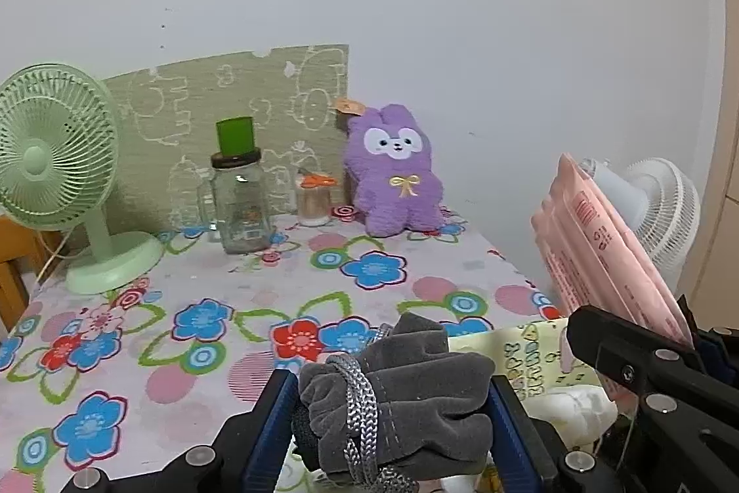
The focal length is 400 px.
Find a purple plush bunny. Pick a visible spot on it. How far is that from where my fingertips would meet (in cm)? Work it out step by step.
Where the fingertips would meet: at (385, 380), depth ≈ 13.1 cm
Purple plush bunny: at (388, 149), depth ≈ 58.2 cm
Forward = object depth - fingertip depth = 58.2 - 13.1 = 45.1 cm
Right of the fingertips ≈ 0.3 cm
Down from the fingertips ≈ -22.1 cm
Distance = √(forward² + right² + down²) = √(45.1² + 0.3² + (-22.1)²) = 50.2 cm
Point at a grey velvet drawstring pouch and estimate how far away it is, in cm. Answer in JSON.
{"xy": [432, 392], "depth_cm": 10.7}
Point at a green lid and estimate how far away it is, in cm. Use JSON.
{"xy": [235, 131], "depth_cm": 48.1}
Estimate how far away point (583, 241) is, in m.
0.133
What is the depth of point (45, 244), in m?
0.524
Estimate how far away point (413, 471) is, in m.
0.098
